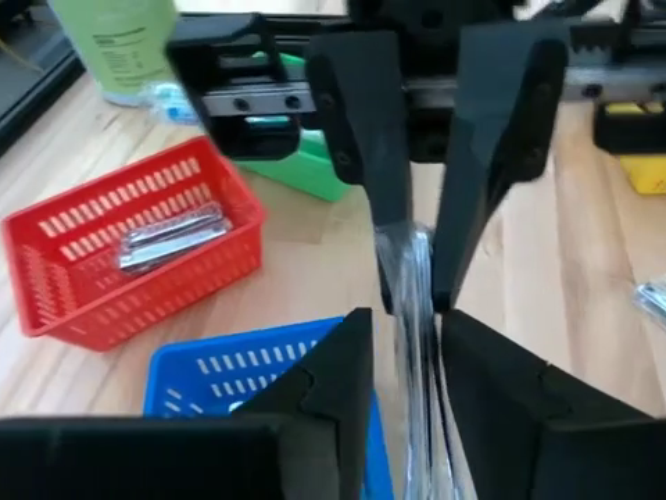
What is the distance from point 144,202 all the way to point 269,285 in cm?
12.3

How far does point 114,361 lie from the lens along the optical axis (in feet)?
1.009

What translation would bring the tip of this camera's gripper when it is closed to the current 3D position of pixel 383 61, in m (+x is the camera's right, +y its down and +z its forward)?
(-0.004, -0.075, 0.021)

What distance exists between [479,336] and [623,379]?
0.239 meters

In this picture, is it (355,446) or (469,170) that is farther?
(469,170)

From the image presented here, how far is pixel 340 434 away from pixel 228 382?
0.718 feet

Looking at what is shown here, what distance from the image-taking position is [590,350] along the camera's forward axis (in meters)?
0.274

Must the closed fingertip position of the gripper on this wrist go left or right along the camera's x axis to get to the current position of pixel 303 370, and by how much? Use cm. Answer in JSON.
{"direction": "left", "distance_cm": 2.4}

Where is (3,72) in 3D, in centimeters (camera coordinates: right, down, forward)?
(-163.7, -88.2, 236.6)

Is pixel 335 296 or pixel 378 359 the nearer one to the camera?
pixel 378 359

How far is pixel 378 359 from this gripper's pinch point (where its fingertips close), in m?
0.187

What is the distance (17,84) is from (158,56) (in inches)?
92.27

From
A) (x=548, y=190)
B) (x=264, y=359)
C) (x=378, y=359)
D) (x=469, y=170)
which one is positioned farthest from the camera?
(x=548, y=190)

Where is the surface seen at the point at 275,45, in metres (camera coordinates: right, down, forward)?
(-0.020, -0.071, 0.159)

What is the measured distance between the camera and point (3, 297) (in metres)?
0.351

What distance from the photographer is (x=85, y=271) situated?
0.354 m

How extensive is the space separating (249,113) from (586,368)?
0.246 metres

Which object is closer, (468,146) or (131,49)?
(468,146)

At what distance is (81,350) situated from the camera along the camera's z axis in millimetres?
316

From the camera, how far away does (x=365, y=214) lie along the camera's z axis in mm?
367

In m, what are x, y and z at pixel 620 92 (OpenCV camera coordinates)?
(0.094, -0.052, 0.139)

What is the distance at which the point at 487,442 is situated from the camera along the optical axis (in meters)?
0.074

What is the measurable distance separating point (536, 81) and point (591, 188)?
0.284 m

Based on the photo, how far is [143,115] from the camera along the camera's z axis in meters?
0.488

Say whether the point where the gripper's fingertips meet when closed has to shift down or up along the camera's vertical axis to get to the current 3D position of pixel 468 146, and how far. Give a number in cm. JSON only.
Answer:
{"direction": "up", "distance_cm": 4.8}

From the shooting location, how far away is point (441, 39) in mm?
145

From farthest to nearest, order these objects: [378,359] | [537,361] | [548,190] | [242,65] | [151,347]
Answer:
[548,190] > [151,347] > [378,359] > [242,65] > [537,361]
